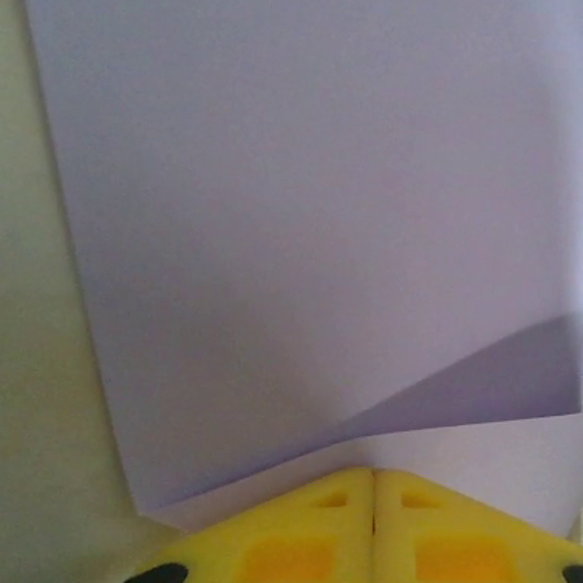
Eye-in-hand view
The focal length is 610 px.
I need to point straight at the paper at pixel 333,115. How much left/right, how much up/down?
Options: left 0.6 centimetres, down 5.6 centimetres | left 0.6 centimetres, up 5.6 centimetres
left 0.6 centimetres, up 5.6 centimetres
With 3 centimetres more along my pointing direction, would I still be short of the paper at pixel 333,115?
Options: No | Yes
No
